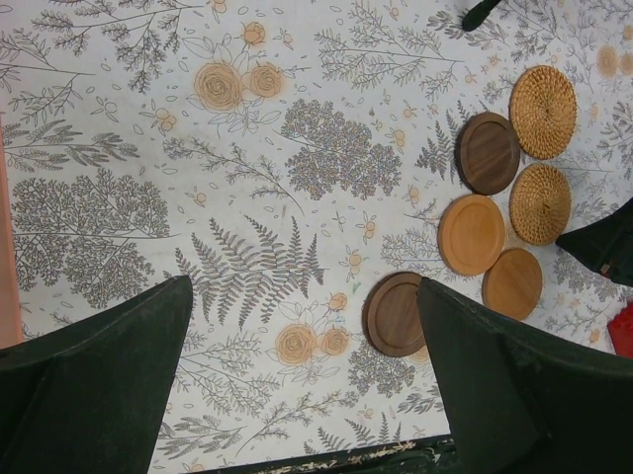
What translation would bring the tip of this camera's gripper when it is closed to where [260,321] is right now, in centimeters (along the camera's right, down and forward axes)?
(-4.2, 5.5, 20.0)

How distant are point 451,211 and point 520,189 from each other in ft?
0.342

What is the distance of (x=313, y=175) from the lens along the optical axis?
35.6cm

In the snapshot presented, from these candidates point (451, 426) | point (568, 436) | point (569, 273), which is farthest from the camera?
point (569, 273)

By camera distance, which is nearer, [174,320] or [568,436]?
[568,436]

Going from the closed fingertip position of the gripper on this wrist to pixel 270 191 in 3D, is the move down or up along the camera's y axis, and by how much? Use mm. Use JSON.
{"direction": "up", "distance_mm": 62}

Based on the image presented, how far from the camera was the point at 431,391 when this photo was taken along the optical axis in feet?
1.409

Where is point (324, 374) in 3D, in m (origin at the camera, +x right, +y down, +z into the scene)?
(0.016, 0.131, 0.378)

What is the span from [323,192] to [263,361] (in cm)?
16.6

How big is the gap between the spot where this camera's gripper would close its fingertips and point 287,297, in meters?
0.211

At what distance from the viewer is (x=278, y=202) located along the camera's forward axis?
347 mm

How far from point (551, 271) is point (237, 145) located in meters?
0.415

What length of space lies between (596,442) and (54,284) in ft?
1.076

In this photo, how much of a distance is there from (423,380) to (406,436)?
0.065 metres

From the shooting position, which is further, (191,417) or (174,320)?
(191,417)

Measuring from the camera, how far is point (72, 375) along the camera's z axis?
0.246ft

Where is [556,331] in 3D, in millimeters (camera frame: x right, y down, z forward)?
(321, 118, 497)

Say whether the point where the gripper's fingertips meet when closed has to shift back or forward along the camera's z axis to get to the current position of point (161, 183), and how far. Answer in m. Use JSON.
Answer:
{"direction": "forward", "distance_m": 0.161}

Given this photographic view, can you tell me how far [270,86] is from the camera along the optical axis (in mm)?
335

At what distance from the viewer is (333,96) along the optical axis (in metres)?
0.357

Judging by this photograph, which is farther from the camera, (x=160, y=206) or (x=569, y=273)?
(x=569, y=273)

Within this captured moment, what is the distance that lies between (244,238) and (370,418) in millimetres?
231

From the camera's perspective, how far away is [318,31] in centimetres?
34.6

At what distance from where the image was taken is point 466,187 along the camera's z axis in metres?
0.422

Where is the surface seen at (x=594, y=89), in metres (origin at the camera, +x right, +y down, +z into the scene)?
(0.363, -0.192, 0.485)

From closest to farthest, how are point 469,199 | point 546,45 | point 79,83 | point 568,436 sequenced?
point 568,436 < point 79,83 < point 469,199 < point 546,45

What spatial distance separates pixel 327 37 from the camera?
0.350 m
